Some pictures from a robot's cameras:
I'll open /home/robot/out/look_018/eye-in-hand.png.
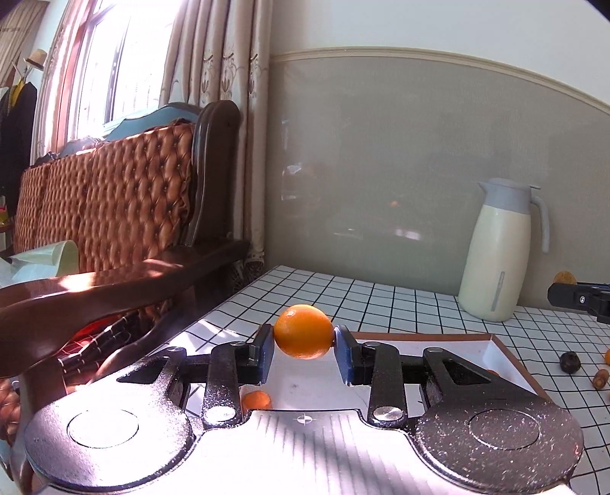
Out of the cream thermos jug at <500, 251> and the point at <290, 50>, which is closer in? the cream thermos jug at <500, 251>
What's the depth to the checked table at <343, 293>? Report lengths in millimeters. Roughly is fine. 567 millimetres
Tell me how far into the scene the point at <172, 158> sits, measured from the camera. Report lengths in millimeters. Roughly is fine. 561 millimetres
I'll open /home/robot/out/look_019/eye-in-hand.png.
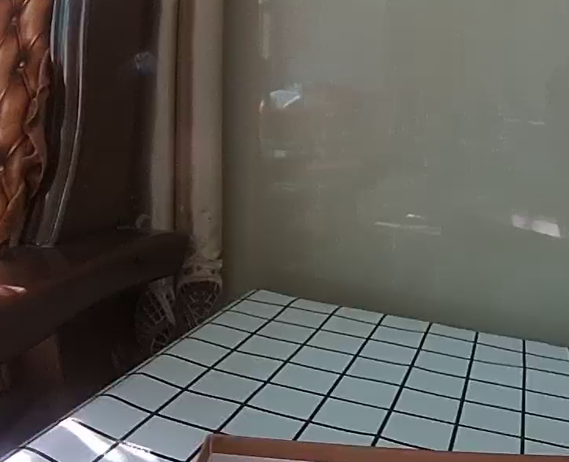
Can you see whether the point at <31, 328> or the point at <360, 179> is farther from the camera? the point at <360, 179>
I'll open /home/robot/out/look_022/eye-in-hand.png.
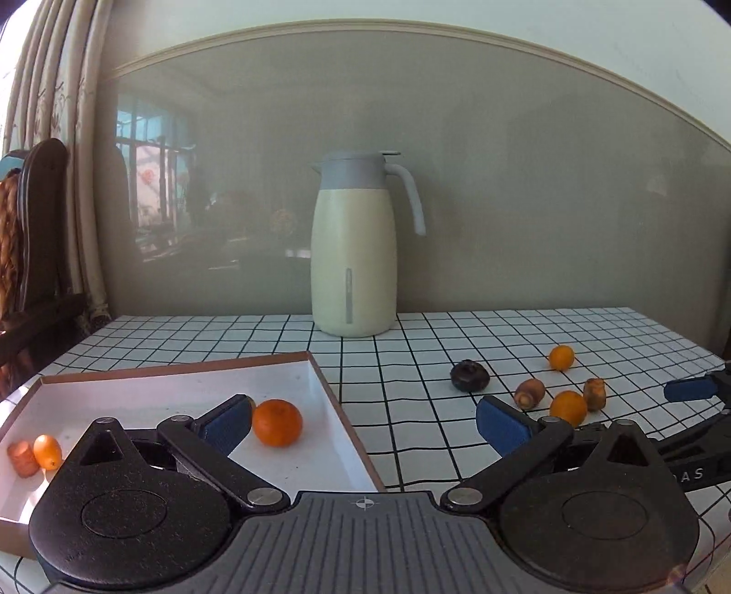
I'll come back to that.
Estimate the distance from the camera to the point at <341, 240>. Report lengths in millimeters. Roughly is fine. 461 millimetres
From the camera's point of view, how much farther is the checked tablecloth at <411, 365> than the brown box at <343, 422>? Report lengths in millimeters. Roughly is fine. 177 millimetres
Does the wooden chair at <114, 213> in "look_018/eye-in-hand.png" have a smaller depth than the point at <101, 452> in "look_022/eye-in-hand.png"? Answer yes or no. no
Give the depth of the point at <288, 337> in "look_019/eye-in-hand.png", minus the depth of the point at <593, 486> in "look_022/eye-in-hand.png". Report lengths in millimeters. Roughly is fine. 455 millimetres
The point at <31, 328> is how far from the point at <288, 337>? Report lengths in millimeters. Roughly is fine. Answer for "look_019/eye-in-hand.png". 221 millimetres
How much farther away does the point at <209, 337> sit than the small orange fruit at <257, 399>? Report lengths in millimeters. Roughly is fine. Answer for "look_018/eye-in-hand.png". 136 millimetres
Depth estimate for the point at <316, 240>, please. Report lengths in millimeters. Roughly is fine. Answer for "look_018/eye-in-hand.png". 695 millimetres
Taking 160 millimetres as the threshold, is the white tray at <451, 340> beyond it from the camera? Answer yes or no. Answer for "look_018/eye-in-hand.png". yes
